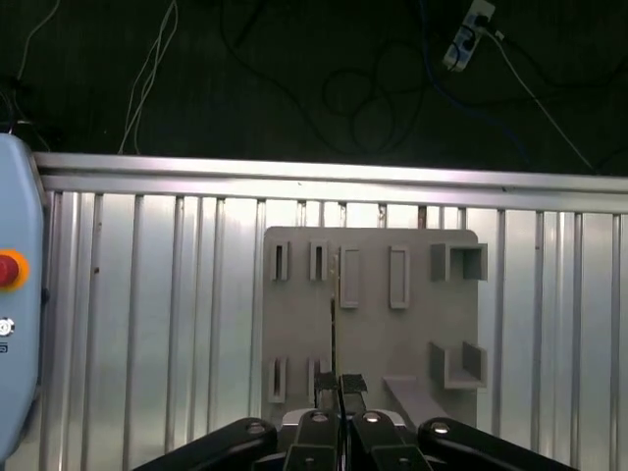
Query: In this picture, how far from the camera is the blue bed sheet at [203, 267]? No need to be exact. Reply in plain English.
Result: I don't see the blue bed sheet anywhere in the frame.
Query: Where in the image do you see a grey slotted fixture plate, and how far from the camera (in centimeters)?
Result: [373, 293], 37 cm
